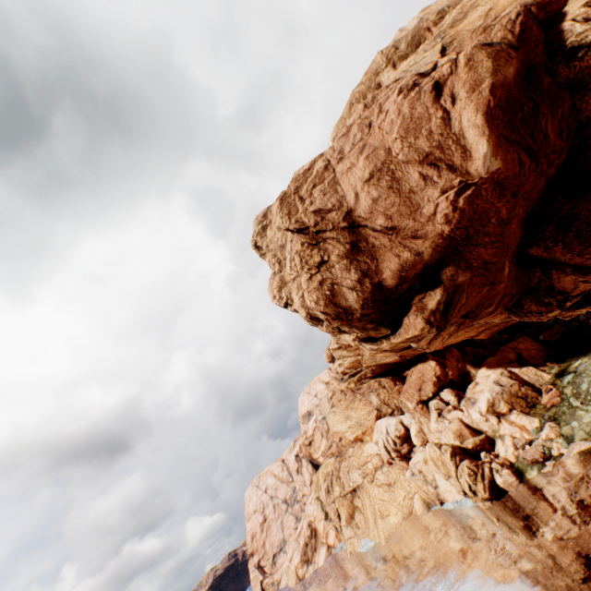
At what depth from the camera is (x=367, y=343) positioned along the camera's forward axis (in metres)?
46.2

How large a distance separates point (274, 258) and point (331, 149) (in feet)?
33.3

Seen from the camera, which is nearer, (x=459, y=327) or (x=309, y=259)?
(x=309, y=259)

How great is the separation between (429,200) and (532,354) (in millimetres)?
43646

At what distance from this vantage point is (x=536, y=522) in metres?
27.7

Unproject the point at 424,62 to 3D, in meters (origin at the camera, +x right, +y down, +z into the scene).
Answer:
(9.18, -16.61, 21.05)

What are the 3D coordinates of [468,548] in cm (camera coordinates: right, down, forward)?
(1890, 2766, 3225)

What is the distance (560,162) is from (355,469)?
67.7 meters

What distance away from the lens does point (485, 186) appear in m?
15.3

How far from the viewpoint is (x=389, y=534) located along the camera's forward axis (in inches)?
2055

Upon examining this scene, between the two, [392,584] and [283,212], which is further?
[392,584]

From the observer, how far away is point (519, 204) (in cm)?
1762

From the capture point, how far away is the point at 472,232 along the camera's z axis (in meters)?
16.8

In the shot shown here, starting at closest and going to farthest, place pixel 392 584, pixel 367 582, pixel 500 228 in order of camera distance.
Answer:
1. pixel 500 228
2. pixel 392 584
3. pixel 367 582

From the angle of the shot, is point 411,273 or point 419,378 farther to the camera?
point 419,378

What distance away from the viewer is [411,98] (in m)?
16.5

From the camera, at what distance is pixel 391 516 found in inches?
2125

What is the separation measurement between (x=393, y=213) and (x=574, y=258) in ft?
44.6

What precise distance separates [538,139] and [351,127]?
1094 centimetres

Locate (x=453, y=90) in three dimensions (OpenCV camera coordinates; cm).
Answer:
(831, -1078, 1550)

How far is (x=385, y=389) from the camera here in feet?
201

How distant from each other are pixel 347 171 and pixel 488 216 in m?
8.58

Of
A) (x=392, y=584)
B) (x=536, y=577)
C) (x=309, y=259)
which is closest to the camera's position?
(x=309, y=259)
